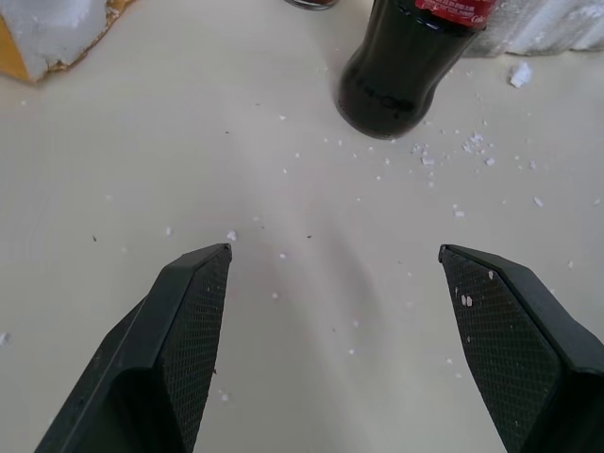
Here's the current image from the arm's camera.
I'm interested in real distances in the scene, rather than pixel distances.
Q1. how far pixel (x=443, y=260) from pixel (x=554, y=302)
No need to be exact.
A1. Approx. 4 cm.

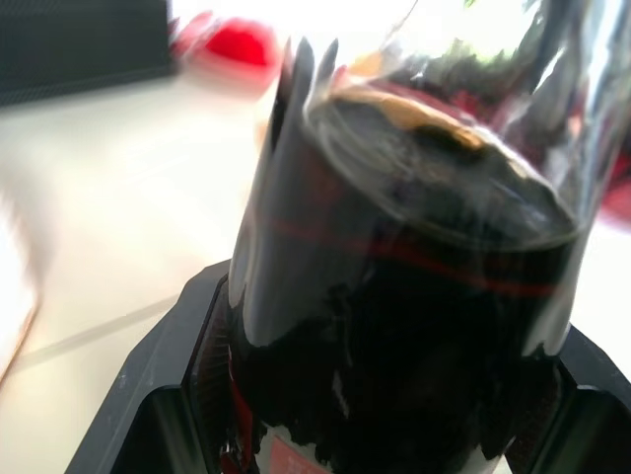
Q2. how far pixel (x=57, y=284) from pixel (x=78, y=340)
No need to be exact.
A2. Approx. 4 cm.

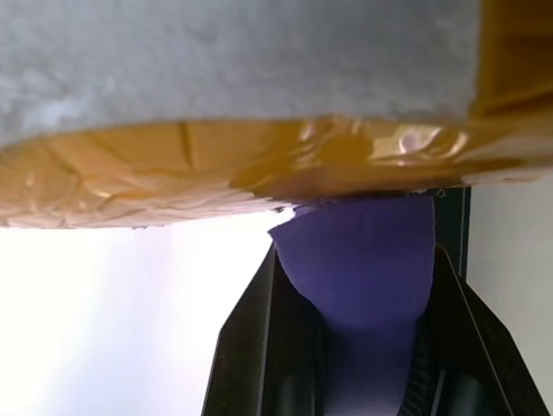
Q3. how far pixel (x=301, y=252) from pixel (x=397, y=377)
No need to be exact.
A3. Approx. 3 cm.

